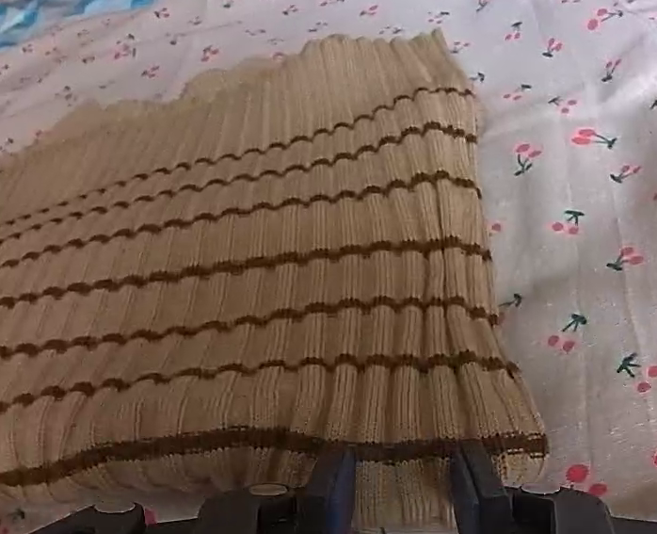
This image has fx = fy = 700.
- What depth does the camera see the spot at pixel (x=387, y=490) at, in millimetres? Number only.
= 166
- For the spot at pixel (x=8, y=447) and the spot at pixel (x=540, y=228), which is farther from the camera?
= spot at pixel (x=540, y=228)
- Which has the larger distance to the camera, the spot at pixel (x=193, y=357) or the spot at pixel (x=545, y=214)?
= spot at pixel (x=545, y=214)
